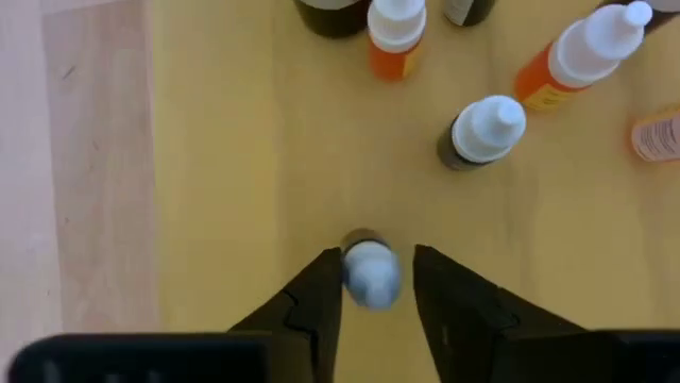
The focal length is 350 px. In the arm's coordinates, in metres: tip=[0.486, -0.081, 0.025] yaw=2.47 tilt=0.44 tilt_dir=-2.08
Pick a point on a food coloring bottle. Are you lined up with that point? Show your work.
Food coloring bottle: pixel (370, 272)
Going straight down, the gripper lands at: (374, 254)
Error right in the picture ≈ -0.002 m
Error up in the picture ≈ -0.004 m
Picture right, in the arm's axes = (cos(yaw), sin(yaw)) = (cos(2.47), sin(2.47)) = (-0.783, 0.622)
Picture up, in the arm's axes = (-sin(yaw), cos(yaw)) = (-0.622, -0.783)
Move = error right × picture right + error up × picture up = -0.002 × (-0.783, 0.622) + (-0.004) × (-0.622, -0.783) = (0.004, 0.002) m
New position = tip + move = (0.486, -0.081) + (0.004, 0.002) = (0.490, -0.079) m
Length of the move = √(0.004² + 0.002²) = 0.004 m
Lined up (within 0.02 m)? 0.004 < 0.02, so yes
